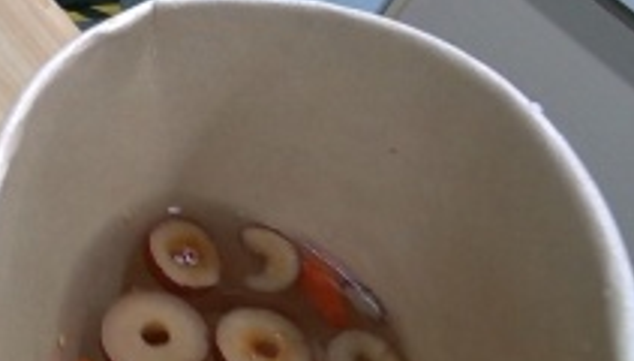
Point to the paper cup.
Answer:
[310,284]

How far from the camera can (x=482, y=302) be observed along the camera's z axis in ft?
0.32

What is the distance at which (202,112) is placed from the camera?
0.379ft

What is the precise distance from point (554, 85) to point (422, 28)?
29.6 centimetres

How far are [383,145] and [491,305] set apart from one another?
3.1cm

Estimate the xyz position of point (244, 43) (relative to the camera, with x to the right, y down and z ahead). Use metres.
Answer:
(-0.012, -0.022, 0.106)

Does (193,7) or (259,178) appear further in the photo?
(259,178)

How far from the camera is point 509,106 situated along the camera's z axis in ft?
0.31

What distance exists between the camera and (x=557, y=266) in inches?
3.40

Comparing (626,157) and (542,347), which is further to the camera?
(626,157)

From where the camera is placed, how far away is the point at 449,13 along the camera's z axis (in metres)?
1.46

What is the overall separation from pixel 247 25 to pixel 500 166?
1.68 inches

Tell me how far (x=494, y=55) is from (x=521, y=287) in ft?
4.60

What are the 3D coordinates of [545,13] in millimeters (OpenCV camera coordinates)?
(424, -317, 1358)

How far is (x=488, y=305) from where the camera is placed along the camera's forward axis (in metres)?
0.10

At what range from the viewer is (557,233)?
0.09 meters

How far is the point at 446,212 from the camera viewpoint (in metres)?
0.10

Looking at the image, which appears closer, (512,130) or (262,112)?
(512,130)
